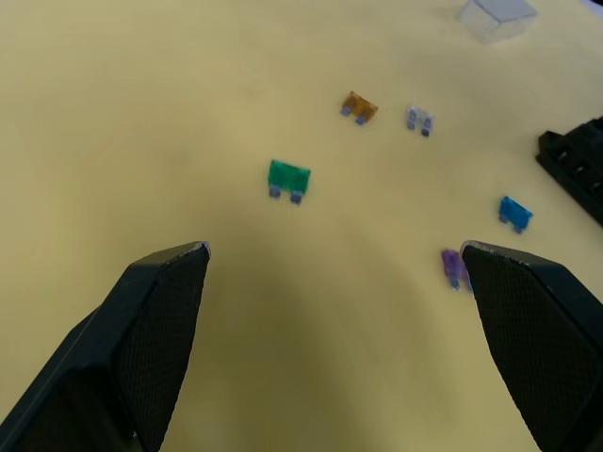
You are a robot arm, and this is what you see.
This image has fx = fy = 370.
What's the distance between pixel 305,347 and pixel 340,239? Answer in metres.
0.052 meters.

Is the distance from the camera to pixel 147,263 smaller than the distance from the camera to pixel 340,239?
Yes.

Where along the depth axis is pixel 400,413, counting from the camera? Answer in metres.
0.123 meters.

Quick one: pixel 305,347 or pixel 259,78, which is farther out from the camera?
Pixel 259,78.

Please verify whether the lens is less than 0.3 meters from pixel 537,216.
Yes.

Determine whether pixel 377,431 is positioned at a distance of less than 0.2 meters from the camera.
Yes.

Quick check: how far is pixel 400,413 from pixel 537,216? Answer in metres.
0.159 meters.

Could you work out the distance between pixel 259,78 and pixel 147,263? Answer in metres.
0.162 meters.

